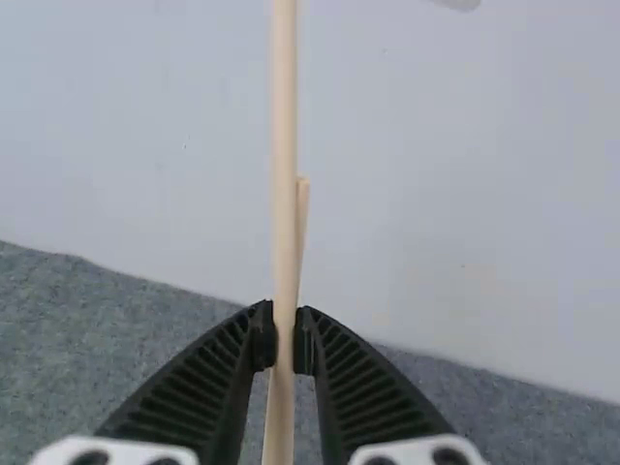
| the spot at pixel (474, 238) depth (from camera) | 38 centimeters. |
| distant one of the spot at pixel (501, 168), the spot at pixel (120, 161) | The spot at pixel (120, 161). |
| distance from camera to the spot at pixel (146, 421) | 8 centimeters. |
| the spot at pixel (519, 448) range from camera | 41 centimeters. |
